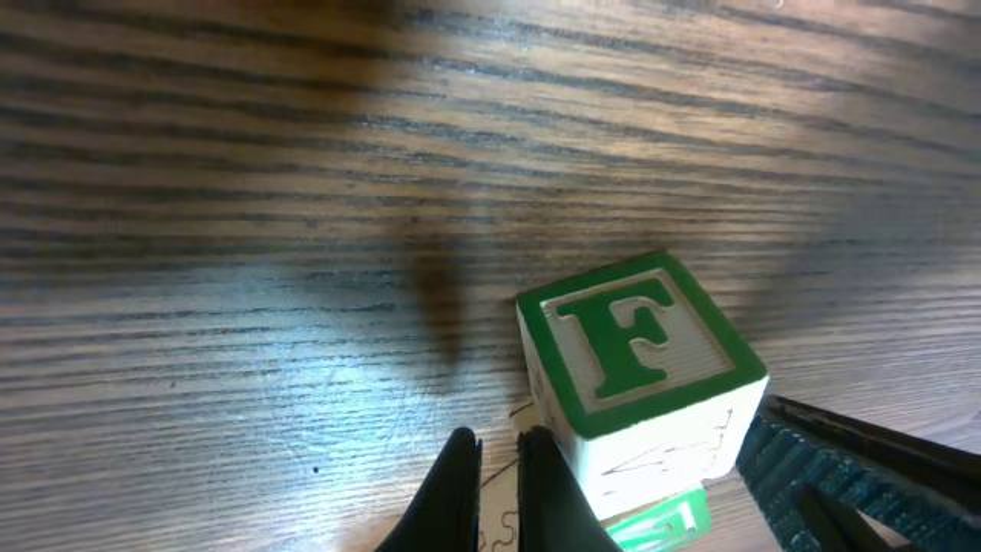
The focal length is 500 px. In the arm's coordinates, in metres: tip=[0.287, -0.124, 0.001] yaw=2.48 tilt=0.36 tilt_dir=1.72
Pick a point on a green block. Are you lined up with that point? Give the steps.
Green block: pixel (636, 368)
Spot straight below the gripper: (472, 398)
Gap right in the picture ≈ 0.020 m
Gap up in the picture ≈ 0.030 m
Picture right, in the arm's axes = (cos(yaw), sin(yaw)) = (cos(2.48), sin(2.48)) = (-0.789, 0.614)
Picture up, in the arm's axes = (-sin(yaw), cos(yaw)) = (-0.614, -0.789)
Move = gap right × picture right + gap up × picture up = 0.020 × (-0.789, 0.614) + 0.030 × (-0.614, -0.789) = (-0.034, -0.011) m
New position = tip + move = (0.287, -0.124) + (-0.034, -0.011) = (0.253, -0.135) m
Distance to move = √((-0.034)² + (-0.011)²) = 0.036 m
Lined up (within 0.02 m)? 0.036 ≥ 0.02, so no
